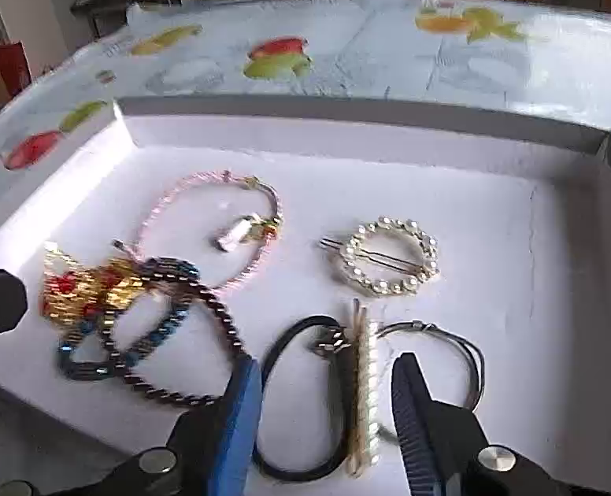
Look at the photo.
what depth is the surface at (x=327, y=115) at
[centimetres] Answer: 24.4 cm
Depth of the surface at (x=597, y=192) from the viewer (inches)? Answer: 7.8 in
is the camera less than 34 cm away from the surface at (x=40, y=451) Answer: Yep
